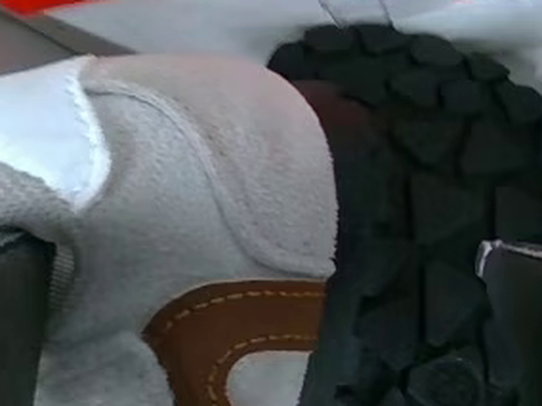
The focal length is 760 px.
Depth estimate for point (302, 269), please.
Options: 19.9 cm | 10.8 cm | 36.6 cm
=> 10.8 cm
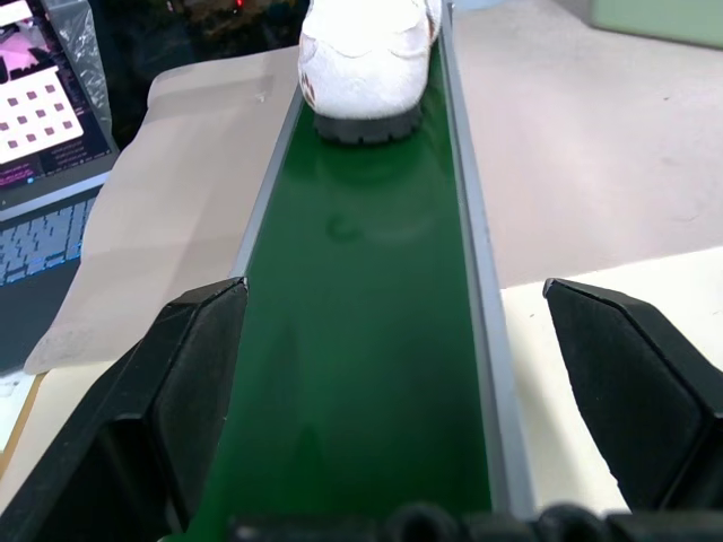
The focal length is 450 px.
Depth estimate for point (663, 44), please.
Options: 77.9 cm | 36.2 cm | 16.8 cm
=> 36.2 cm
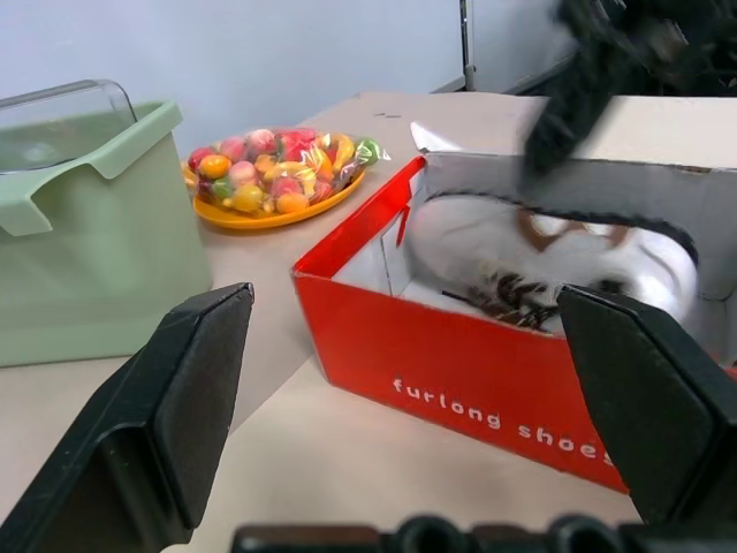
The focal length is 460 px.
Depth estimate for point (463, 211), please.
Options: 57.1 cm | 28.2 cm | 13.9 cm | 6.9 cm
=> 28.2 cm
